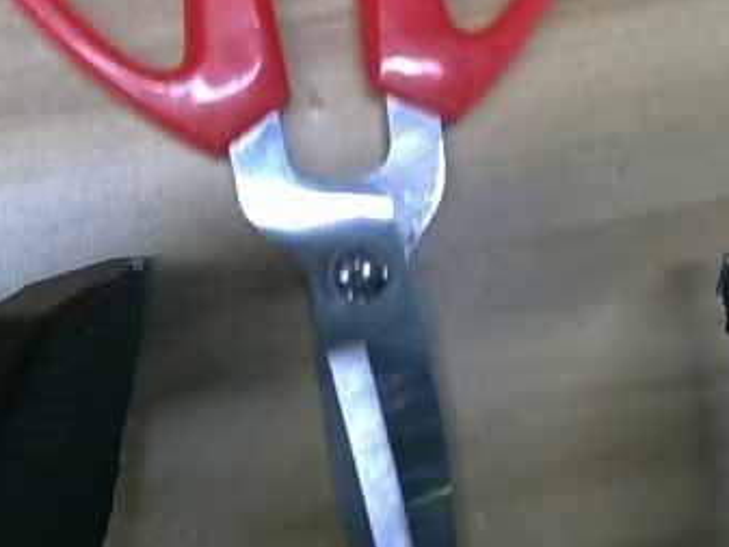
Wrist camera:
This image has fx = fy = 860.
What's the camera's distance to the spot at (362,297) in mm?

102 mm

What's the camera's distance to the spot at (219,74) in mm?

98 mm

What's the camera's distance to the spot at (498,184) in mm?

109 mm

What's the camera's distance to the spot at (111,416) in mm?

85 mm

